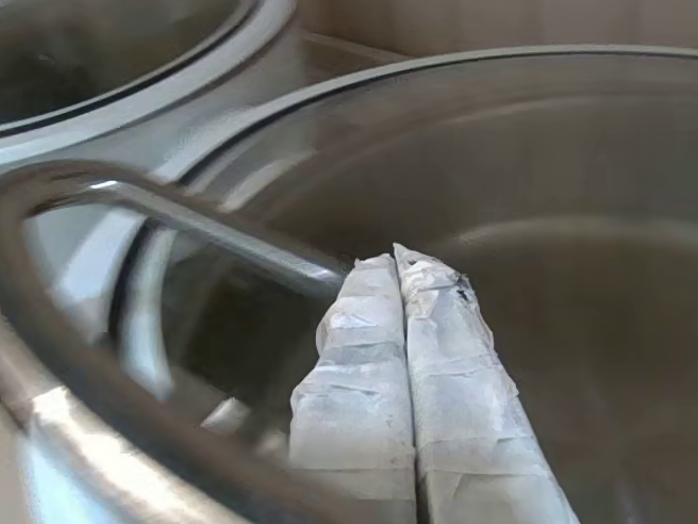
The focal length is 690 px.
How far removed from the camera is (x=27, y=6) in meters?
0.588

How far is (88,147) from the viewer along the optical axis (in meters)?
0.392

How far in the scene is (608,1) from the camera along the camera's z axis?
1.483 ft

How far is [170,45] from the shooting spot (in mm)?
566

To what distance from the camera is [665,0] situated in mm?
425

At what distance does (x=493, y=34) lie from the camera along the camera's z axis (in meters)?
0.527

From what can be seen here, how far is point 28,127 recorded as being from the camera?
0.401 meters

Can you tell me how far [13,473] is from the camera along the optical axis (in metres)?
0.338
